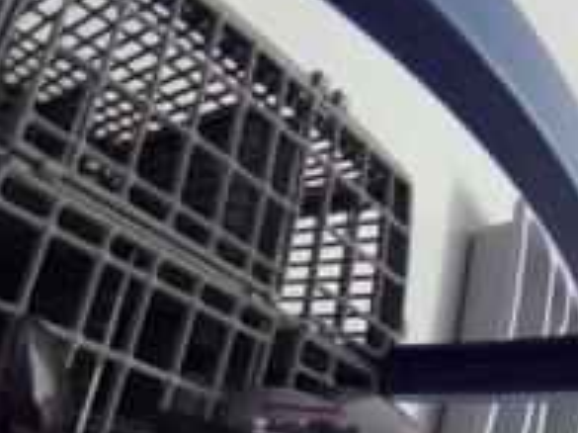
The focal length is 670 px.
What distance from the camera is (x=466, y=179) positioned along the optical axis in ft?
1.954

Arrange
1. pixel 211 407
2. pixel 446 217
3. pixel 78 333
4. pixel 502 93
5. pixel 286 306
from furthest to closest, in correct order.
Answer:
pixel 446 217 → pixel 286 306 → pixel 211 407 → pixel 78 333 → pixel 502 93

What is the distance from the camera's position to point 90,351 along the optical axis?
0.136m

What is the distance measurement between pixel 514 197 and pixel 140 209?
1.982ft

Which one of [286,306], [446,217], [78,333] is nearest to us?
[78,333]

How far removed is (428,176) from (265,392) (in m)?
0.396

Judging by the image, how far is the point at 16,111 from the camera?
0.423ft

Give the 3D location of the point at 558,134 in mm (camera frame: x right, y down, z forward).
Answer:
(34, -10, 78)

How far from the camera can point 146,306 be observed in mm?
148

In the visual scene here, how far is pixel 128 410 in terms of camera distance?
0.151 metres

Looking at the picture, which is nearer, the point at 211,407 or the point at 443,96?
the point at 443,96

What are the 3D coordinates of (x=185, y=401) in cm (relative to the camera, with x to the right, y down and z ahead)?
(-2.4, 4.5, 15.7)

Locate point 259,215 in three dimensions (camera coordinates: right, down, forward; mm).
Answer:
(-8, 0, 184)

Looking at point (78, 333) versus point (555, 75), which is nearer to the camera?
point (555, 75)

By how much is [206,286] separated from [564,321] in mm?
560

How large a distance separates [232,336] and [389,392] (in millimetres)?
73

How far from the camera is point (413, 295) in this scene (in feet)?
1.607

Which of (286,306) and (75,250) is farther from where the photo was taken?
(286,306)

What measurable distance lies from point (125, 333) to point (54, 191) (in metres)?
0.036

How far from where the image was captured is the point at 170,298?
0.155 metres

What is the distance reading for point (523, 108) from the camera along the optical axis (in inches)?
2.81

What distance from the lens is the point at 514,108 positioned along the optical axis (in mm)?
72

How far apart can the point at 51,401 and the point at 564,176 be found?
90mm
